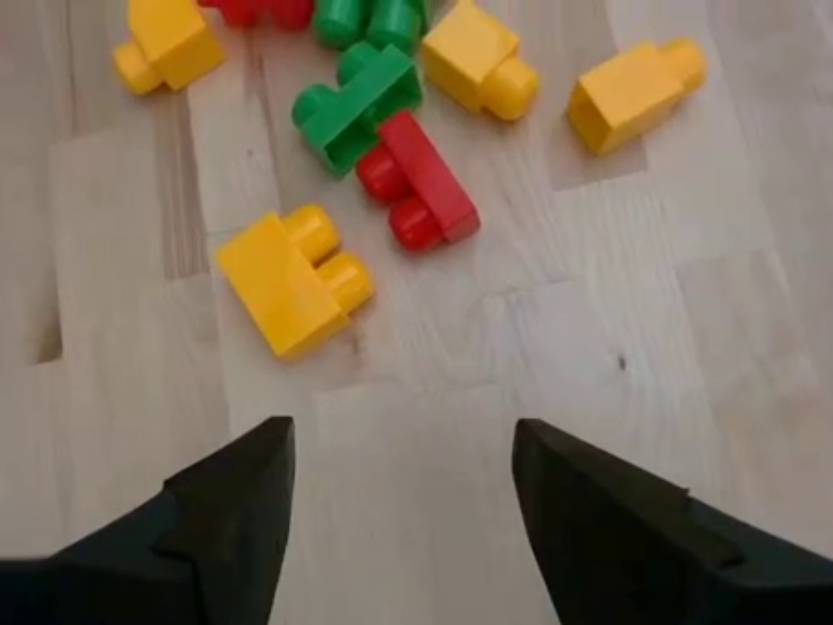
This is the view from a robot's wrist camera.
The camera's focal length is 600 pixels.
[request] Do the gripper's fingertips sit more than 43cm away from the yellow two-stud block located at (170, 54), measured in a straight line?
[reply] No.
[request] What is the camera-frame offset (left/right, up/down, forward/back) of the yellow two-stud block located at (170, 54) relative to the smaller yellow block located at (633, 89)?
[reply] 22.8cm left, 4.0cm up and 5.0cm forward.
